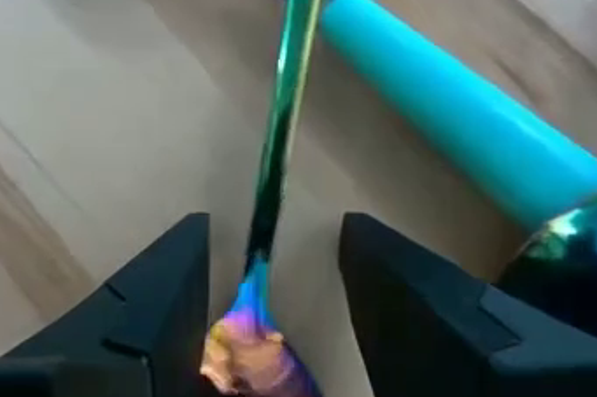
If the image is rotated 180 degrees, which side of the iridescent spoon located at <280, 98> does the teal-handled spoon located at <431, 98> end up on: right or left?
left
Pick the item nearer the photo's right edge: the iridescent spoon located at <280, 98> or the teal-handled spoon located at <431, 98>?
the teal-handled spoon
